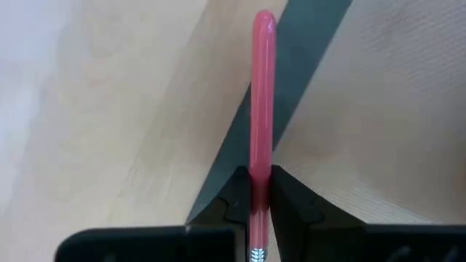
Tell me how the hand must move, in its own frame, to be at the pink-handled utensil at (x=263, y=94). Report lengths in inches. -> 0.0 right / 1.5 up / 0.3 back
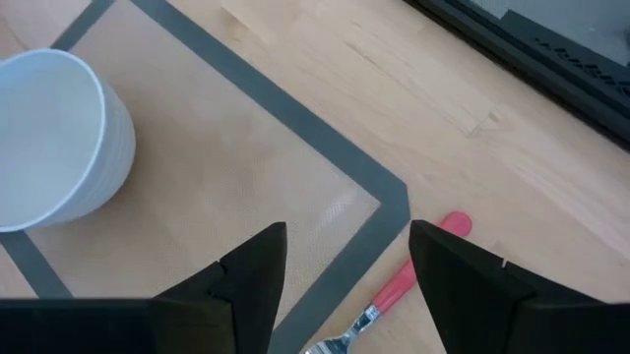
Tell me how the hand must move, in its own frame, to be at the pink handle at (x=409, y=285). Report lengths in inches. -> 2.3 right / 4.0 down / 3.8 forward
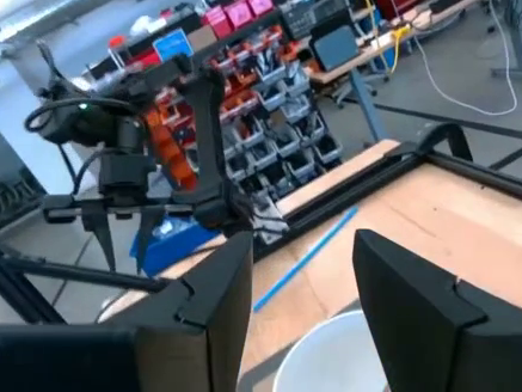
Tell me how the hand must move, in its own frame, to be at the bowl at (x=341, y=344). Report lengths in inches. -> 2.6 right / 9.3 down / 8.2 forward
